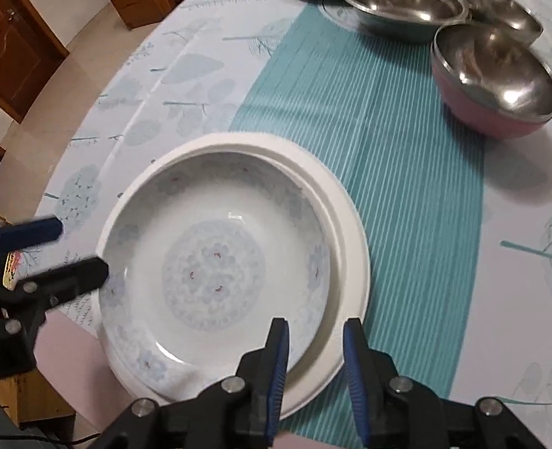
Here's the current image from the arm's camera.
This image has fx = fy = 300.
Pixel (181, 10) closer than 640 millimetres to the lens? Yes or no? yes
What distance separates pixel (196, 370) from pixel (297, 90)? 253 millimetres
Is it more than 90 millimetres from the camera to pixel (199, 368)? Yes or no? yes
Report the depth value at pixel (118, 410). 194 millimetres
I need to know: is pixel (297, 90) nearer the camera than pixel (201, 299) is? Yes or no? no
